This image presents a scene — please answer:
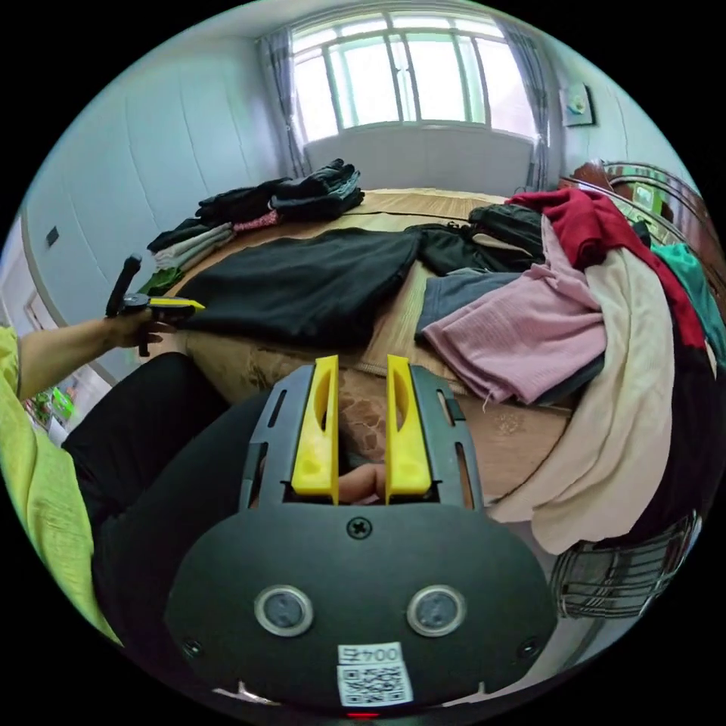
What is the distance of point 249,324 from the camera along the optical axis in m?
0.321

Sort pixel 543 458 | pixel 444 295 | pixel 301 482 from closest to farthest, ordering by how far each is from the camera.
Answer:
1. pixel 301 482
2. pixel 543 458
3. pixel 444 295

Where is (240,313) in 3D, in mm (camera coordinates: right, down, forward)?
(-232, -100, 347)

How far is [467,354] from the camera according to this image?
229 mm

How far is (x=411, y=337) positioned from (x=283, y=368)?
0.625ft

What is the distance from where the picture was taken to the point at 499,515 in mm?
259

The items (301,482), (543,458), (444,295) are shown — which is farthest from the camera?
(444,295)

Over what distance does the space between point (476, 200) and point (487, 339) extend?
4.467 feet

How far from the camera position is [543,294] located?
0.740ft

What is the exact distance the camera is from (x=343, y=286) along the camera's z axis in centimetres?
33.3

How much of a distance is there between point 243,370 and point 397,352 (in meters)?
0.269

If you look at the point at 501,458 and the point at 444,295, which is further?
the point at 444,295

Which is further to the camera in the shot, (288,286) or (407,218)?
(407,218)

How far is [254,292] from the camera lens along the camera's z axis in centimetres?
38.9

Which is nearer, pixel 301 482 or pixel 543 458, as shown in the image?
pixel 301 482

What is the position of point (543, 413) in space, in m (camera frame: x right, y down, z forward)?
(0.210, 0.054, 0.191)

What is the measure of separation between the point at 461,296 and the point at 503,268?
0.701ft

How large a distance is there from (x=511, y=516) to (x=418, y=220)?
0.913 m

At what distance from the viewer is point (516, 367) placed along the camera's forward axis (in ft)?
0.604

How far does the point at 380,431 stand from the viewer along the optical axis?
0.884 feet

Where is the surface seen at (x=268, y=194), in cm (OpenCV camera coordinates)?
(-47.2, -84.9, 77.2)

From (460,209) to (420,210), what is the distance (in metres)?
0.228

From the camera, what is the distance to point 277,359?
11.98 inches
